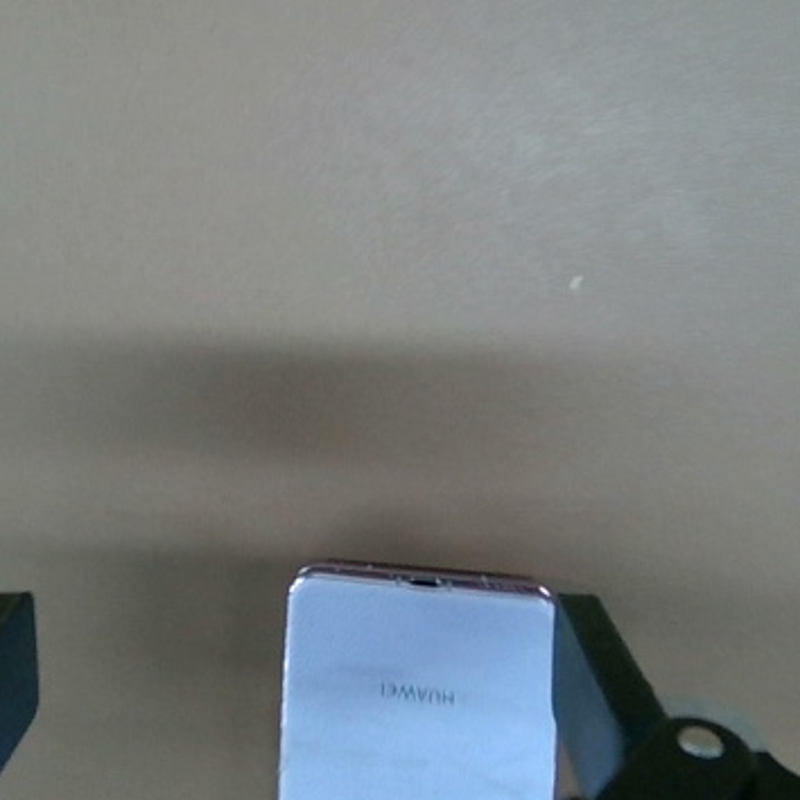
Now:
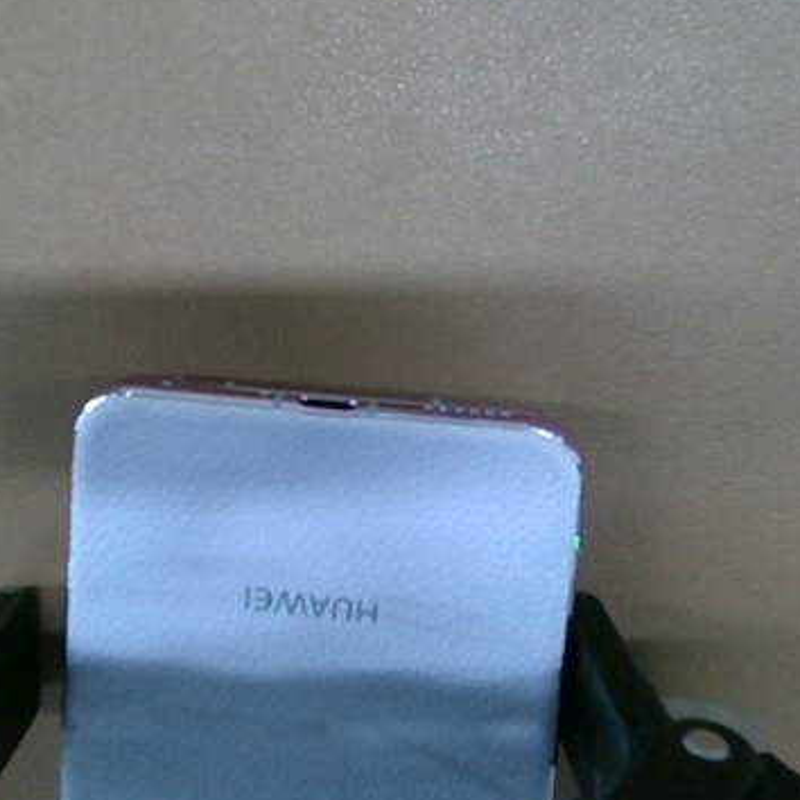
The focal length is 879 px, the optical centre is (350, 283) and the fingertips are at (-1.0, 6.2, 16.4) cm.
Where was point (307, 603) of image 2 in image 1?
[415, 692]
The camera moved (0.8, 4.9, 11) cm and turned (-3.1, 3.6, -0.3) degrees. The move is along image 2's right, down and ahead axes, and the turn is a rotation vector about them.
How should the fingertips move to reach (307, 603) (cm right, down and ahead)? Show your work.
Match in image 1: (415, 692)
Lens distortion: small
Corrected for the turn = (415, 692) rotated by (3.1, -3.6, 0.3) degrees = (357, 635)
Parallax in x = 357 - 307 = 50 px
Pixels from centre = 357 - 350 = 7 px
Depth = (focal length * move right - pixels from centre * move ahead) / parallax = (879 * 0.8 - 7 * 11) / 50 = (703.2 - 77) / 50 = 626.2 / 50 = 12.5 cm
Right of the camera = (x - centre x) * depth / focal length = (307 - 350) * 12.5 / 879 = -0.6 cm
Down from the camera = (y - centre y) * depth / focal length = (603 - 283) * 12.5 / 879 = 4.6 cm
Offset = (right, down, depth) - fingertips = (-0.6, 4.6, 12.5) - (-1.0, 6.2, 16.4) = (0.4, -1.6, -3.9) cm
Between the fingers? no
